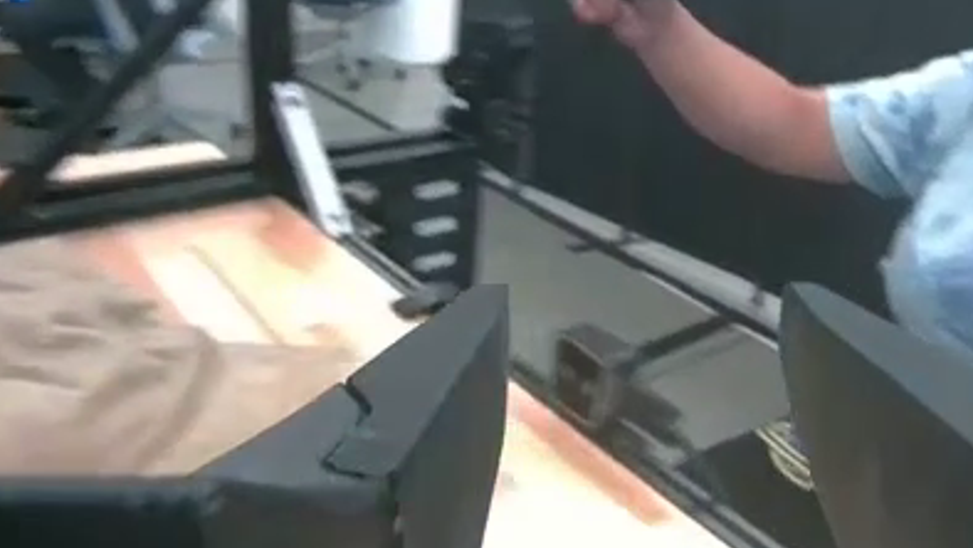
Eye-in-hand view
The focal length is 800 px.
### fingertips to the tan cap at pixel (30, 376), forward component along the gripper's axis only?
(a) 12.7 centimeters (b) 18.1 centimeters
b

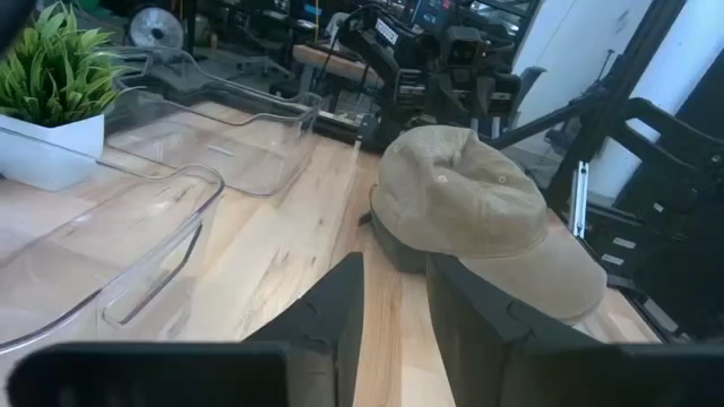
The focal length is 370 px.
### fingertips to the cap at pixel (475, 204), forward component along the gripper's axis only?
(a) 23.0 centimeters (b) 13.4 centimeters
a

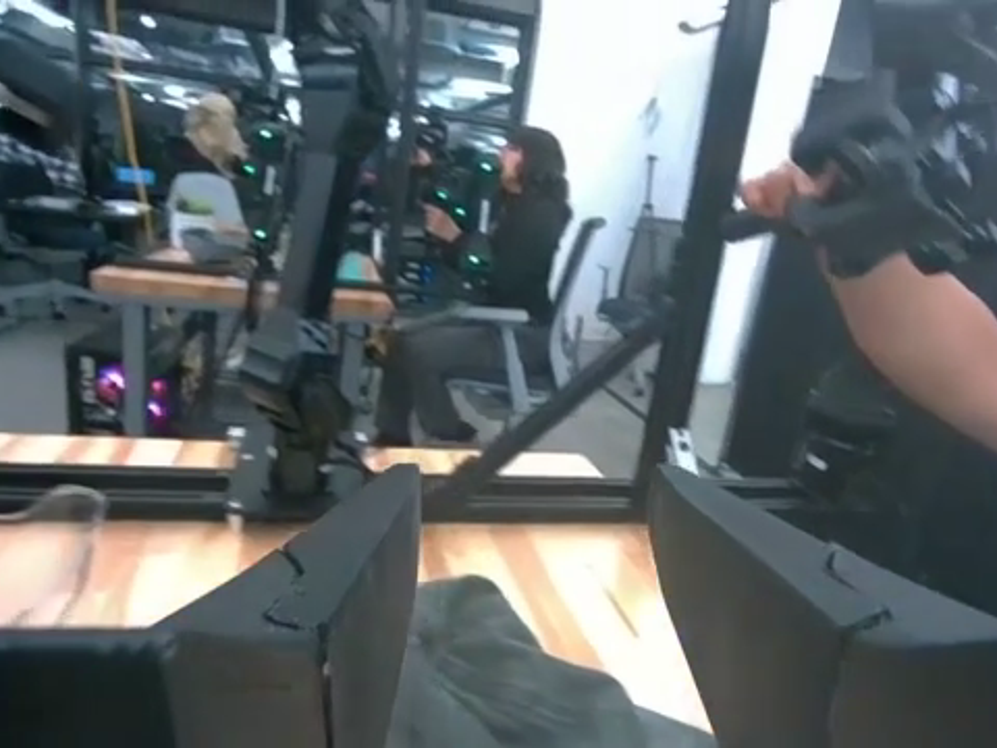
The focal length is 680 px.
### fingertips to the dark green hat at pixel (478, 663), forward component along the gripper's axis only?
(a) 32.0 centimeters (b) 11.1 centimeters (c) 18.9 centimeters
c

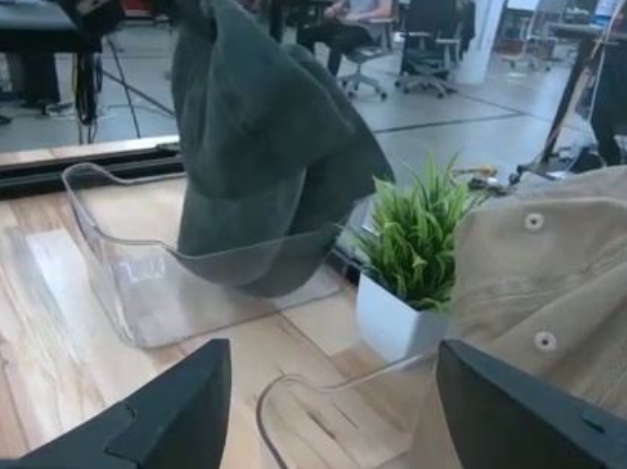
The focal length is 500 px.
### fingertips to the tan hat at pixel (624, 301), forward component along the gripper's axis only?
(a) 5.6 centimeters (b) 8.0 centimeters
b

